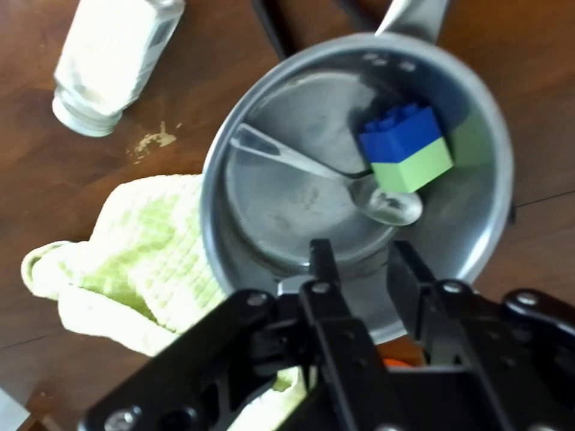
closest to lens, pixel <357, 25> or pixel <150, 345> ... pixel <357, 25>
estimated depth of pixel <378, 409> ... 7.4 cm
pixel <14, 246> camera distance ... 44.6 cm
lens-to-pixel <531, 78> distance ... 25.0 cm
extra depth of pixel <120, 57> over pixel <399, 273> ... 10.8 cm
